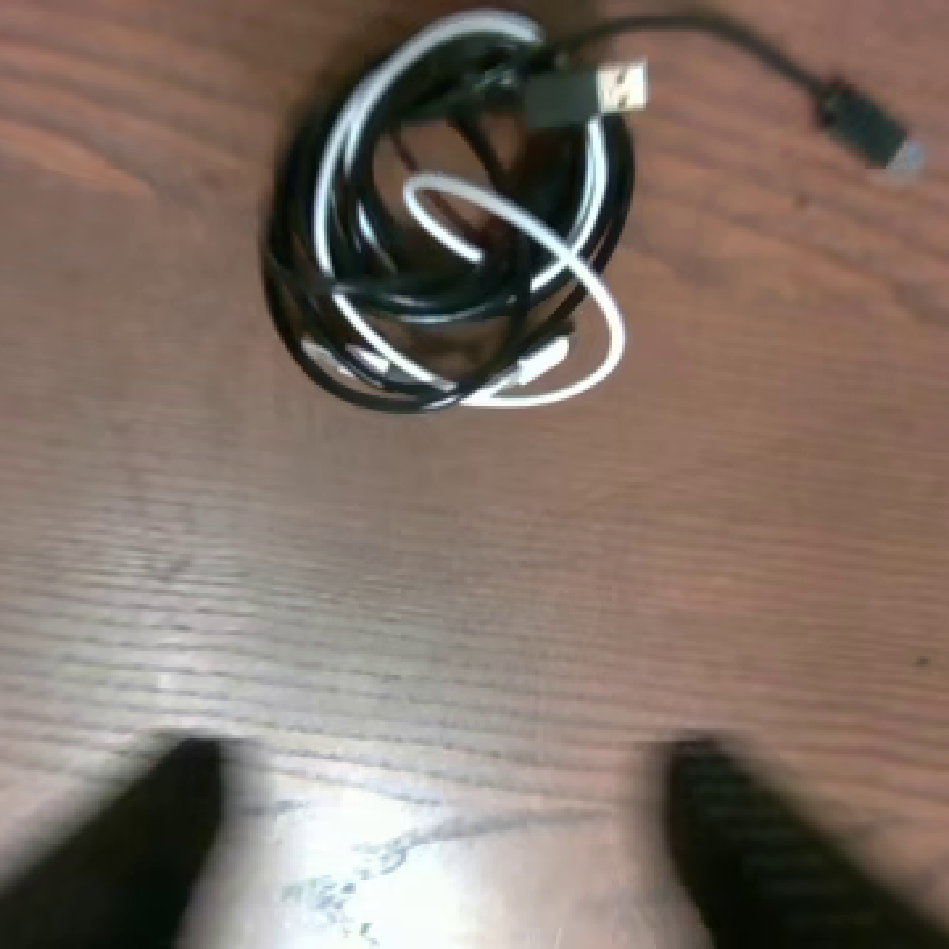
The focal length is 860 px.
Horizontally speaking, is the small plug near 865,125 right of the tool tip?
yes

how far in front of the tool tip is the small plug near 865,125, along the approach
(in centimeters) Answer in a sentence.
In the pointing direction, the distance still to close between the jaws and the small plug near 865,125 is 22.4 cm.

vertical offset of the small plug near 865,125 from the tool axis in the tool frame (centimeters)? Answer in a sentence.
In the tool frame, the up-or-down offset from the tool line to the small plug near 865,125 is 5.3 cm up.

